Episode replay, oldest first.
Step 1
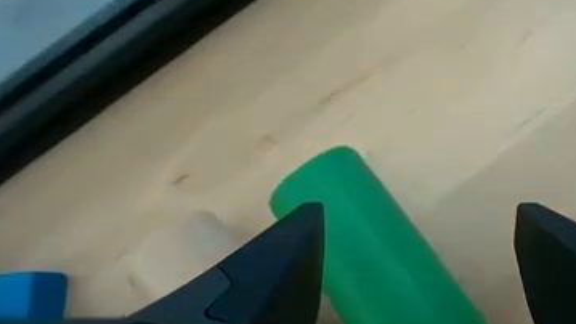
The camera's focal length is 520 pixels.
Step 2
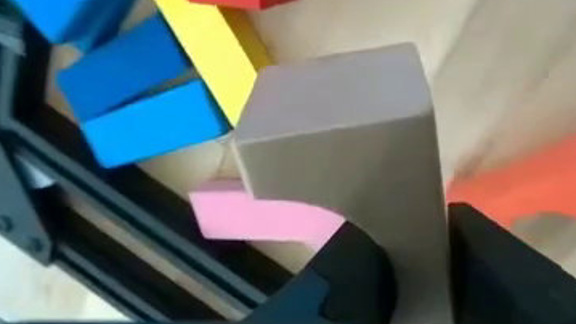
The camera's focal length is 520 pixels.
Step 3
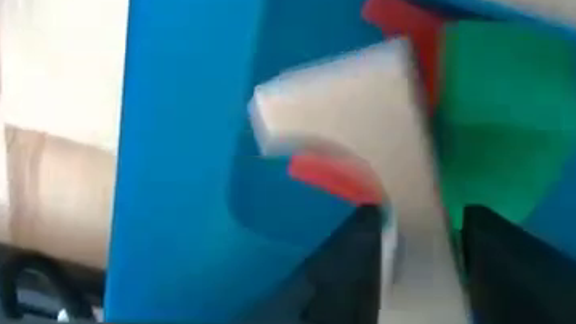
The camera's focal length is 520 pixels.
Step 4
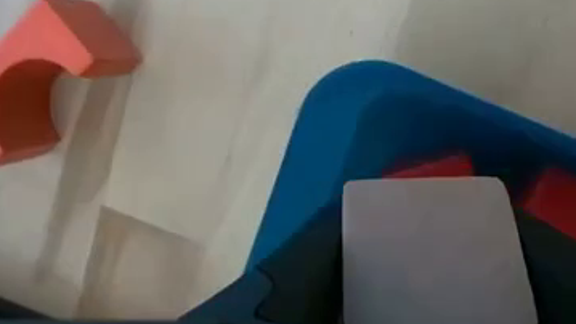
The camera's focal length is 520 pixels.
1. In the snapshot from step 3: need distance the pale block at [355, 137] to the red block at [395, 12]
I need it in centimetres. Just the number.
5.9
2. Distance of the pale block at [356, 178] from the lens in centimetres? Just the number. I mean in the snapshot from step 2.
7.9
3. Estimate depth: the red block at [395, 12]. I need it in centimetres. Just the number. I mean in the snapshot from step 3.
14.2
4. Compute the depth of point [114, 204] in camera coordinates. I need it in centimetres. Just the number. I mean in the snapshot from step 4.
22.8
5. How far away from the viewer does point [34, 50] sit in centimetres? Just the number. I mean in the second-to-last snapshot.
19.4
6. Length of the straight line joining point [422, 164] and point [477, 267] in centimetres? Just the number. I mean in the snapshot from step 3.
2.2
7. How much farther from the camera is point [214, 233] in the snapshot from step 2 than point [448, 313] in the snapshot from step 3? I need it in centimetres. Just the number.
13.4
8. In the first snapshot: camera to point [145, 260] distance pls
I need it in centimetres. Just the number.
17.1
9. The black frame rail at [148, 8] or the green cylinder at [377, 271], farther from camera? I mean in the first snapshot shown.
black frame rail
